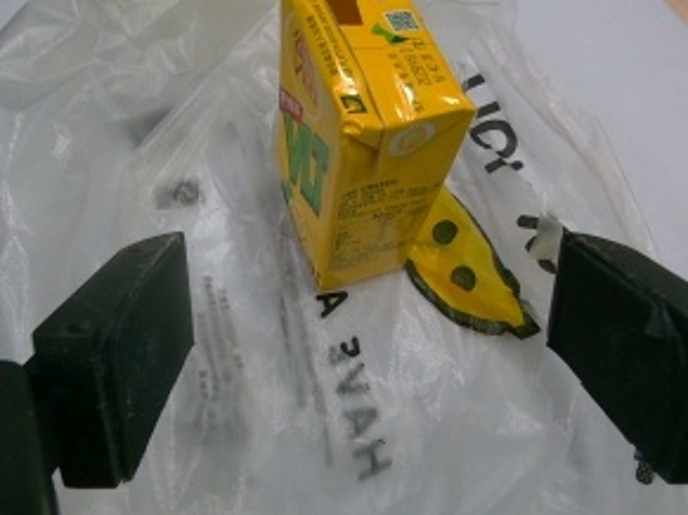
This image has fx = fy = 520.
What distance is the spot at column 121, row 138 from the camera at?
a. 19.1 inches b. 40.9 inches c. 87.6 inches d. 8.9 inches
d. 8.9 inches
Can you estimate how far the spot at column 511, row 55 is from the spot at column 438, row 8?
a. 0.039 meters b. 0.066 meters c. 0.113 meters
a. 0.039 meters
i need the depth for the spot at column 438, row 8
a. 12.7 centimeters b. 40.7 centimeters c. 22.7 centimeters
c. 22.7 centimeters
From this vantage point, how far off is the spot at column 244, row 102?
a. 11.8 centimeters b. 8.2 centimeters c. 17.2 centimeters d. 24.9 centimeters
d. 24.9 centimeters
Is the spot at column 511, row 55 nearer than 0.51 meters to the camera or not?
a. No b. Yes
b. Yes
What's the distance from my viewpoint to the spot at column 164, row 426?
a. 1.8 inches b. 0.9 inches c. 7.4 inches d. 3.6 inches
c. 7.4 inches
